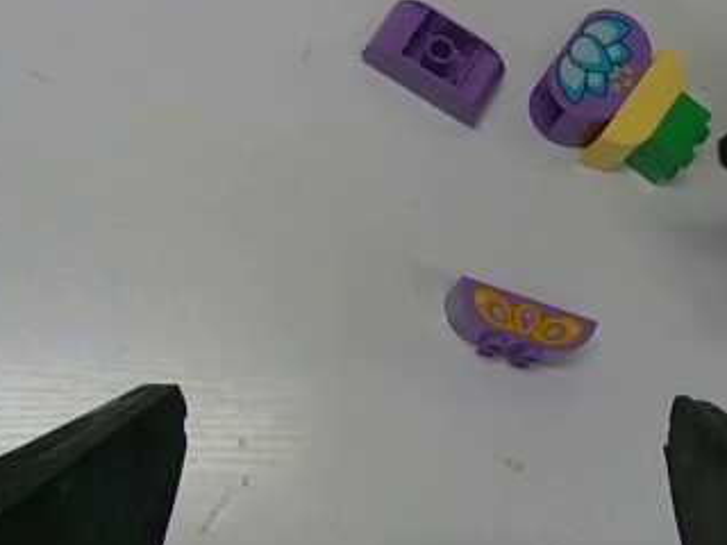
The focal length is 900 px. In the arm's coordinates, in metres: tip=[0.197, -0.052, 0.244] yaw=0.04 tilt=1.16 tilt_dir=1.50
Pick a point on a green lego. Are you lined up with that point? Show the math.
Green lego: pixel (666, 155)
Spot straight below the gripper: (300, 495)
Gap right in the image: about 0.160 m
Gap up in the image: about 0.160 m
Image right, in the arm's axes = (cos(yaw), sin(yaw)) = (cos(0.04), sin(0.04)) = (0.999, 0.040)
Image up, in the arm's axes = (-sin(yaw), cos(yaw)) = (-0.040, 0.999)
Move = gap right * image right + gap up * image up = 0.160 * (0.999, 0.040) + 0.160 * (-0.040, 0.999) = (0.153, 0.166) m
Target = tip + move = (0.197, -0.052) + (0.153, 0.166) = (0.350, 0.114) m
Distance to move = sqrt(0.153^2 + 0.166^2) = 0.226 m
Lined up (within 0.02 m)? 0.226 >= 0.02, so no
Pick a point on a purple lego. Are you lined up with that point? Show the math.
Purple lego: pixel (419, 44)
Spot straight below the gripper: (300, 495)
Gap right in the image: about 0.042 m
Gap up in the image: about 0.207 m
Image right, in the arm's axes = (cos(yaw), sin(yaw)) = (cos(0.04), sin(0.04)) = (0.999, 0.040)
Image up, in the arm's axes = (-sin(yaw), cos(yaw)) = (-0.040, 0.999)
Move = gap right * image right + gap up * image up = 0.042 * (0.999, 0.040) + 0.207 * (-0.040, 0.999) = (0.034, 0.208) m
Target = tip + move = (0.197, -0.052) + (0.034, 0.208) = (0.231, 0.156) m
Distance to move = sqrt(0.034^2 + 0.208^2) = 0.211 m
Lined up (within 0.02 m)? 0.211 >= 0.02, so no
